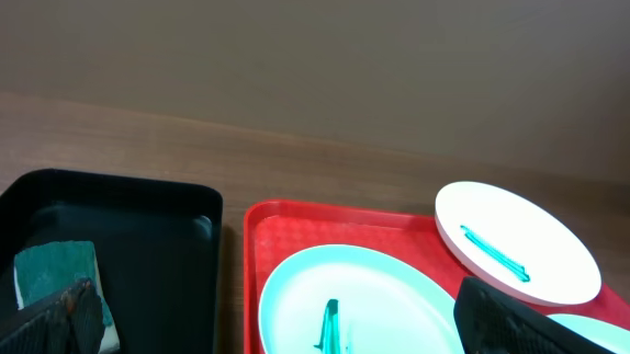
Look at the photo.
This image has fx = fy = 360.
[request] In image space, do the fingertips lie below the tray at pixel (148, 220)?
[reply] yes
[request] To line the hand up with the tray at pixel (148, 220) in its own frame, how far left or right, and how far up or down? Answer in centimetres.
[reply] 13 cm left; 13 cm down
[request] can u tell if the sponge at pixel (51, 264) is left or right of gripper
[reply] left
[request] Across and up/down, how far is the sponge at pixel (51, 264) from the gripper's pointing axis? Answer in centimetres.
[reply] 16 cm left; 10 cm down
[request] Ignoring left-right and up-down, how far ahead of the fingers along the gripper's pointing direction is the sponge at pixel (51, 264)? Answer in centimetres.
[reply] 13 cm
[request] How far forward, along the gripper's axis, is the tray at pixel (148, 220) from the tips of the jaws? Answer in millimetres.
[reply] 230 mm
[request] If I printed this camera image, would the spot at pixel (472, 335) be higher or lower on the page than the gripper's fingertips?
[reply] lower
